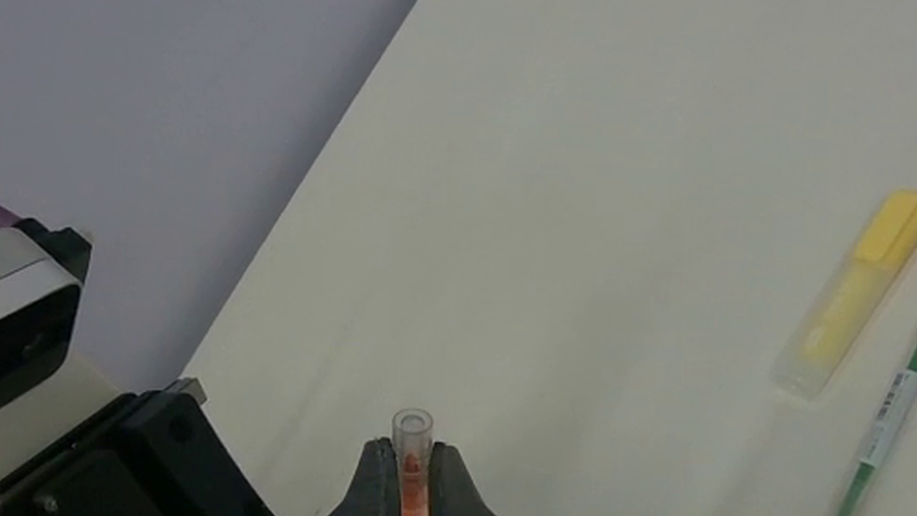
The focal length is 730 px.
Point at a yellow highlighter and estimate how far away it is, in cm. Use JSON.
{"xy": [901, 222], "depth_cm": 35.1}
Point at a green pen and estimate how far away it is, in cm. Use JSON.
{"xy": [904, 389], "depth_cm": 32.8}
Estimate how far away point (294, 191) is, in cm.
79.1
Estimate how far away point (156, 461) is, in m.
0.20
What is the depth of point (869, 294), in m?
0.35
